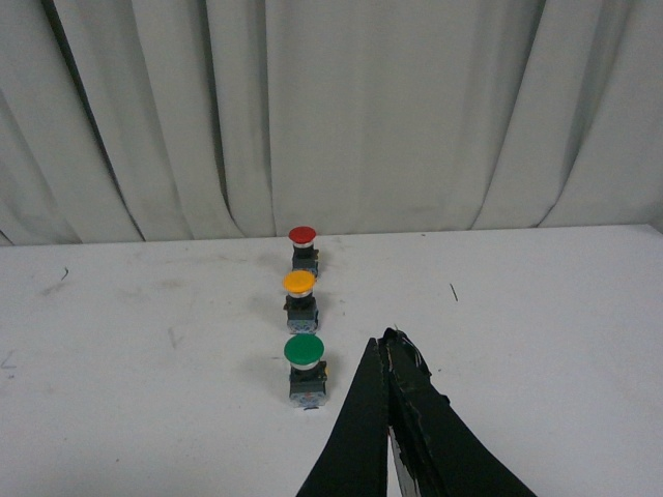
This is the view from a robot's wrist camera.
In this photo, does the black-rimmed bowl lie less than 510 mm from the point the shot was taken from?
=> I don't see a black-rimmed bowl.
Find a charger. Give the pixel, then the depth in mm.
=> No charger in view, so I can't say.
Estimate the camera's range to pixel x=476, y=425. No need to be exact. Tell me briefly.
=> The depth of pixel x=476, y=425 is 407 mm.
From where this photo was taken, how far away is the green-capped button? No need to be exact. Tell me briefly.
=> The green-capped button has a depth from the camera of 387 mm.
